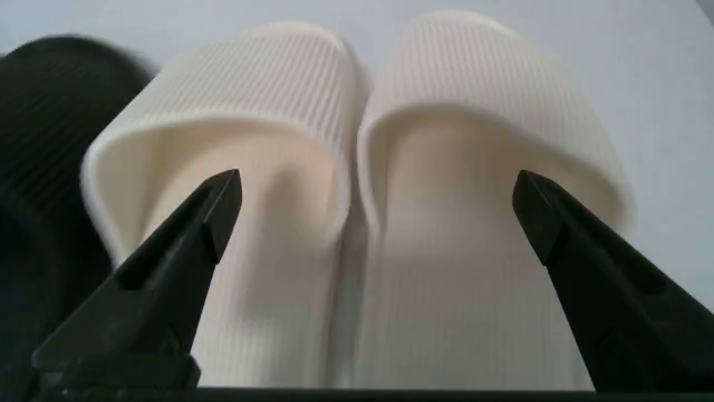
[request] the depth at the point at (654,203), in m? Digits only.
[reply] 0.207
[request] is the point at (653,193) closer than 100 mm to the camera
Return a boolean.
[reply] False
